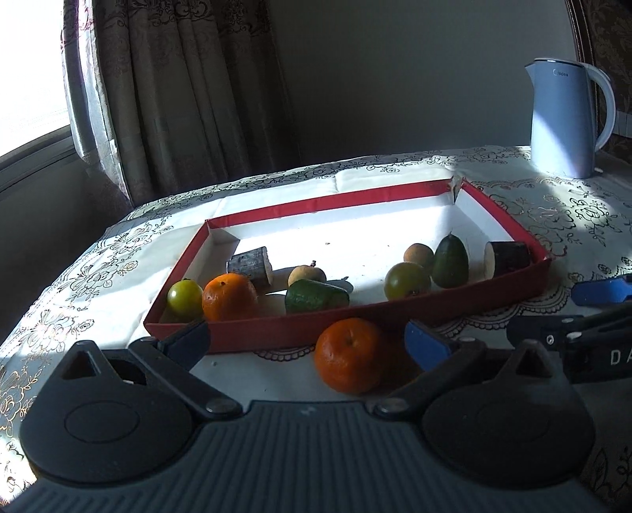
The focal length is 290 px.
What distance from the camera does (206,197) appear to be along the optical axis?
0.547m

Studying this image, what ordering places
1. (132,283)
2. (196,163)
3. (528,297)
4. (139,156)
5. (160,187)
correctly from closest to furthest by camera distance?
(528,297), (132,283), (139,156), (160,187), (196,163)

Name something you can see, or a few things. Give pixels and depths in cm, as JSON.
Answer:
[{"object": "shallow red cardboard tray", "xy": [395, 314], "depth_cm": 17.4}, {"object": "round orange mandarin", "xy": [350, 355], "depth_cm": 14.7}]

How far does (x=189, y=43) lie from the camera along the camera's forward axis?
27.32 inches

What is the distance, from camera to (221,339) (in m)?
0.189

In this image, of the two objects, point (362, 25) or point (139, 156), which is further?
point (362, 25)

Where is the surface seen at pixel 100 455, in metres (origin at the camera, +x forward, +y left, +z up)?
(0.035, 0.040, -0.040)

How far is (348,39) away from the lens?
3.329 ft

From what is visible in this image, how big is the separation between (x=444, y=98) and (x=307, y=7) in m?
0.726

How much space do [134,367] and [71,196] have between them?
0.844 metres

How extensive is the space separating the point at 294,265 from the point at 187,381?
0.217m

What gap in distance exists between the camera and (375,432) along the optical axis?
0.051 metres

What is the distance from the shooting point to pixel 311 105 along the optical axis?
1.199 metres

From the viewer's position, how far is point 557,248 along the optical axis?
22.2 cm

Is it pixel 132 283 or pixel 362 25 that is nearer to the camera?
pixel 132 283

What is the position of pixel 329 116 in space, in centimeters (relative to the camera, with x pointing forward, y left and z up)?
(120.2, -9.4, 59.0)

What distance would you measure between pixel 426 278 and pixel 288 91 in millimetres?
1249

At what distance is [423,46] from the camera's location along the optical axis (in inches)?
37.46
